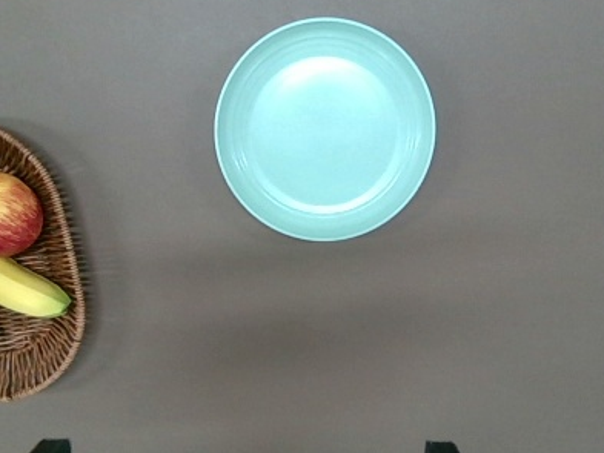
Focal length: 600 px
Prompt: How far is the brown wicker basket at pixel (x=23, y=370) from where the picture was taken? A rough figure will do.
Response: Approx. 0.59 meters

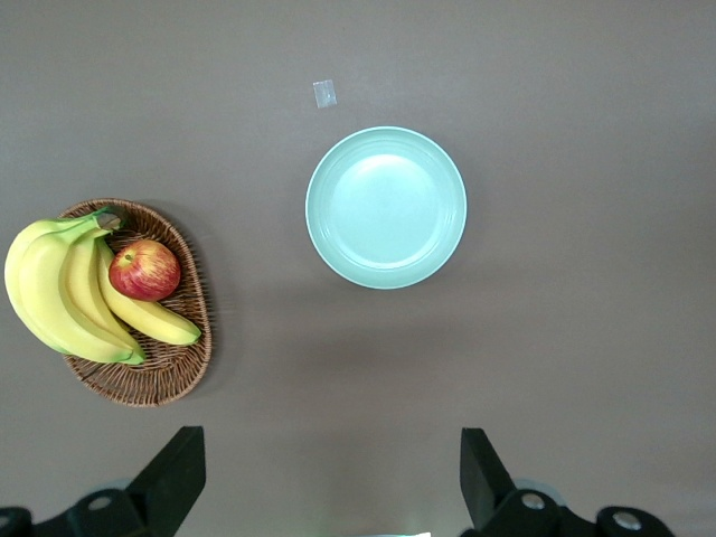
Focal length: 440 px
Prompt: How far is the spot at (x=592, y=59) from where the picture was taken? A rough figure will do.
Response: Approx. 0.52 meters

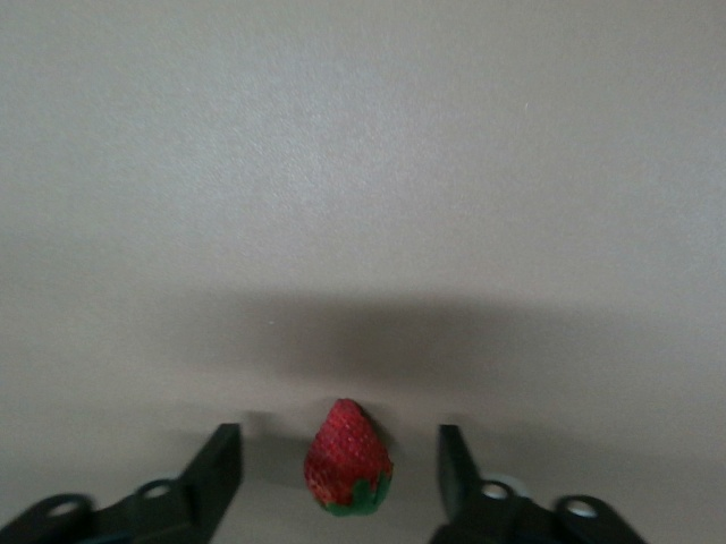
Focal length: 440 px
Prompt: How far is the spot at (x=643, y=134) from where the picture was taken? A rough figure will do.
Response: Approx. 0.17 meters

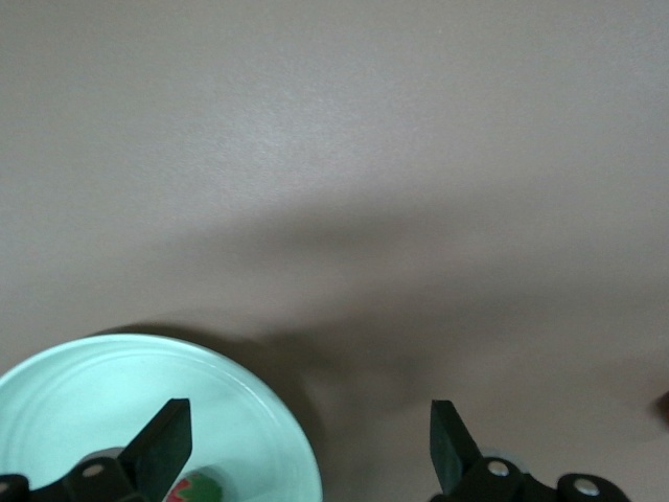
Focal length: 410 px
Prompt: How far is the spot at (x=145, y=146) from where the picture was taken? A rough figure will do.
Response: Approx. 0.21 meters

